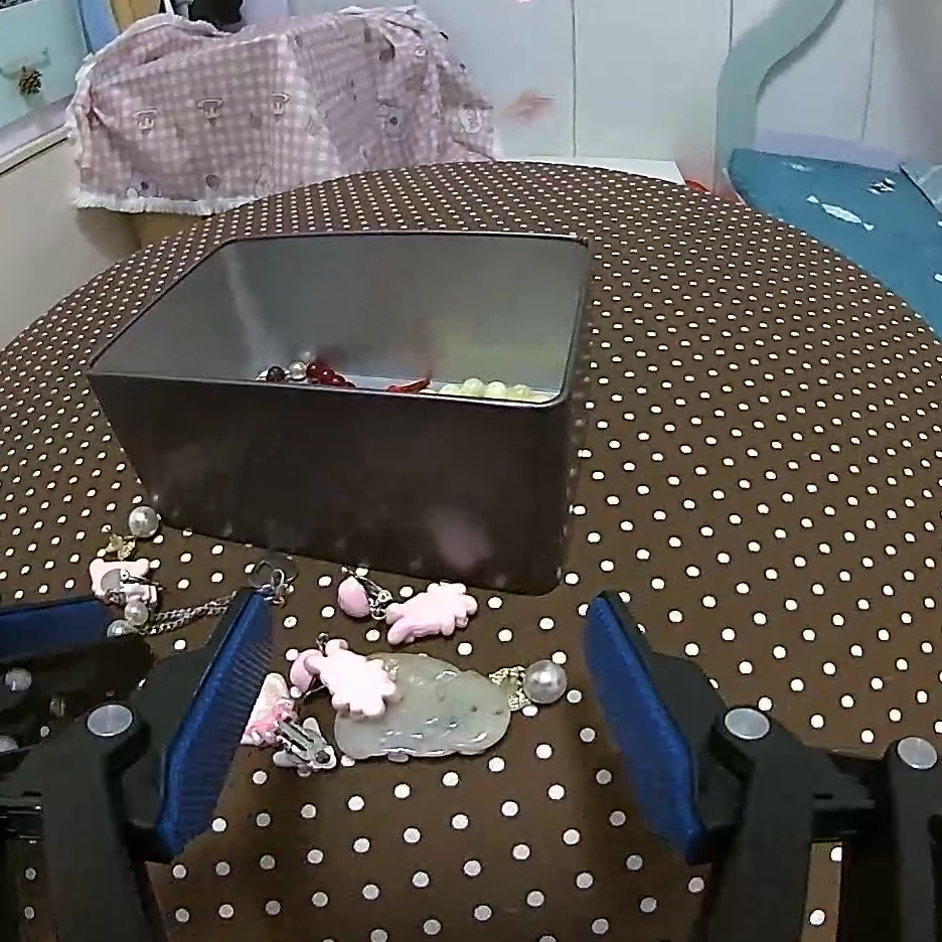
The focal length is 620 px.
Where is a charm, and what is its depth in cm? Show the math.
Position in the image: (440, 608)
Endpoints: (385, 620), (476, 602)
Size in pixels = √((476 − 385)² + (620 − 602)²) = 93 px
Actual size ≈ 2.5 cm
Depth = focal length × actual size / size in pixels = 620 × 2.5 / 93 = 16.7 cm
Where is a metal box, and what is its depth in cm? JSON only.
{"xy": [429, 485], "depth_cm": 15.3}
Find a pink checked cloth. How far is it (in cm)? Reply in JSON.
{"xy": [188, 118], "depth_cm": 90.5}
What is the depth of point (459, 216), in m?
0.39
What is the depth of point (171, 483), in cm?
18.9
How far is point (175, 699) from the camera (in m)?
0.08
